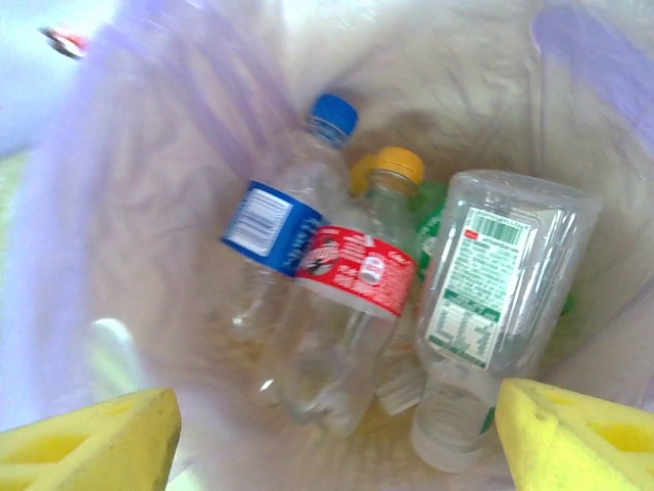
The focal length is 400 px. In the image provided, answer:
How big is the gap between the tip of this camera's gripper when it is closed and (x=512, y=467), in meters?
0.041

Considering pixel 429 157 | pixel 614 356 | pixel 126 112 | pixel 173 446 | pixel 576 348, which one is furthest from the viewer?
pixel 429 157

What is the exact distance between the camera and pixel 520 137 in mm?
237

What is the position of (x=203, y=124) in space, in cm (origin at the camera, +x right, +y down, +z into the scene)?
(-6.4, -6.2, 20.1)

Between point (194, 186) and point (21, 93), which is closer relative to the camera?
point (194, 186)

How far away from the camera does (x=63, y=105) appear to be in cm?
14.0

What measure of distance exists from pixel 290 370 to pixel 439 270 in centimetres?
8.9

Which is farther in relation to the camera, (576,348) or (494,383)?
(576,348)

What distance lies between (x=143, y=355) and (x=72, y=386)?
2.74 inches

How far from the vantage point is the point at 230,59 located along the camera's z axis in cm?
19.0

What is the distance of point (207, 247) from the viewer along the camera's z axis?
0.835ft

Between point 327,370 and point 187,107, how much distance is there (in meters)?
0.142

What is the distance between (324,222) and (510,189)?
0.329 feet

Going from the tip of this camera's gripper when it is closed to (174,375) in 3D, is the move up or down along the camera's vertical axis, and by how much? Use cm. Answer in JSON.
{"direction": "down", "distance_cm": 3.0}

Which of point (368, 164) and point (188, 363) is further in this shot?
point (368, 164)

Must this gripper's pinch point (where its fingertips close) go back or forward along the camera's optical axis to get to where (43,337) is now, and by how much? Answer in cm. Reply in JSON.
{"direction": "forward", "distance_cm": 3.3}

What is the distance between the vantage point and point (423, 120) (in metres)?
0.274

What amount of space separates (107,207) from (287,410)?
0.127 metres

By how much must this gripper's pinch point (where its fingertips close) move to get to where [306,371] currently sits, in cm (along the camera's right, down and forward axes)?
(-1.4, 2.6, 10.5)

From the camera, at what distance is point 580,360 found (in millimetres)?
200

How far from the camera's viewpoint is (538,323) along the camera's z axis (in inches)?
6.71

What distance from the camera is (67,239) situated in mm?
136

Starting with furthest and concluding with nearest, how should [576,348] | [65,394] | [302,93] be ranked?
[302,93] > [576,348] > [65,394]

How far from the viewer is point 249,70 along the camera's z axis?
0.667 ft

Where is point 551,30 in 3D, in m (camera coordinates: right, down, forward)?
(0.097, -0.095, 0.173)

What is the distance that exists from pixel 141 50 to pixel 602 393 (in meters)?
0.244

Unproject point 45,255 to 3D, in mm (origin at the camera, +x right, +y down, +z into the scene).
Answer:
(-95, 3, 131)
